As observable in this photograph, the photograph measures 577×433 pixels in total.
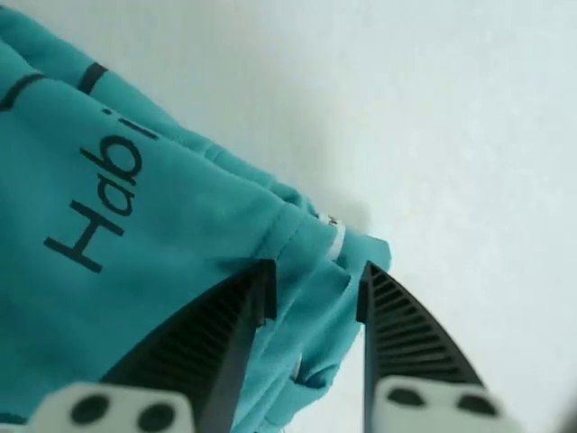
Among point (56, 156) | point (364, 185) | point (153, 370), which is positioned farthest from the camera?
point (364, 185)

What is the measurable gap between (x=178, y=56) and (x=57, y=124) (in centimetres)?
4.4

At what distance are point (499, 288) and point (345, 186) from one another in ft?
0.242

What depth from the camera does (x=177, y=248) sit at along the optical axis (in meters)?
0.127

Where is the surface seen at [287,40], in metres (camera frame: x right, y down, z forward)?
(-0.004, -0.060, 0.138)

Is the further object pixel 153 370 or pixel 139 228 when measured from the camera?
pixel 139 228

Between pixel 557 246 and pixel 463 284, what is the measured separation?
0.128 ft

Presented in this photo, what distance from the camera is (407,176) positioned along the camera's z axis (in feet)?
0.490

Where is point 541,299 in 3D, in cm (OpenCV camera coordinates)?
(9.7, 3.3, 16.2)

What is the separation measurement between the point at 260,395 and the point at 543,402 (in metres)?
0.121

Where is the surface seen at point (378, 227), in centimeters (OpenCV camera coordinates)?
(3.0, 0.4, 15.2)

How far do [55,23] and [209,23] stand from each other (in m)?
0.050

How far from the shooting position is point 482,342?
0.163 m

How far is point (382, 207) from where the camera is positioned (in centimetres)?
15.1

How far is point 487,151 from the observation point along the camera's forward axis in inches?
5.89

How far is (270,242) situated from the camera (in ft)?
0.414

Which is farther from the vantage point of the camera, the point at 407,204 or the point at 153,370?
the point at 407,204

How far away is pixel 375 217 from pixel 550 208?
0.067 m

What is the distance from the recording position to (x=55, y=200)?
12.4 centimetres

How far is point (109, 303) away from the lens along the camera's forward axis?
130 mm

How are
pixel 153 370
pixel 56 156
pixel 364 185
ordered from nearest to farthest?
pixel 153 370, pixel 56 156, pixel 364 185

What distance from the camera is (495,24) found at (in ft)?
0.464

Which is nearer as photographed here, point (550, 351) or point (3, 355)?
point (3, 355)
